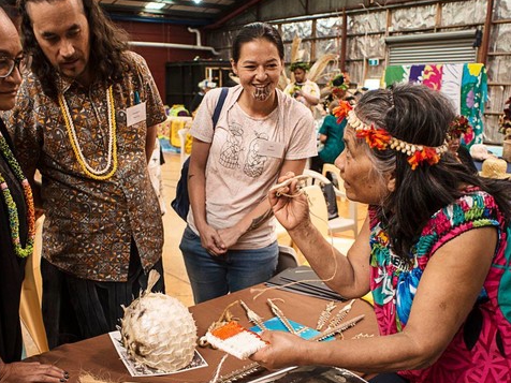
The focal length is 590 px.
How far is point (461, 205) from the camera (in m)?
0.940
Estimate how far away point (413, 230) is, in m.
0.983
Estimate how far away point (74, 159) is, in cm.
137.3
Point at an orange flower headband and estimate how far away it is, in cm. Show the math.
Position in the image: (388, 138)
Edges: (333, 112), (437, 161)
Span in the image = sqrt((437 - 333)**2 + (161 - 112)**2) = 115 px
Actual span ~ 18.5 cm
Distance from the camera = focal length * actual span / span in the image = 590 * 18.5 / 115 = 94.9 cm
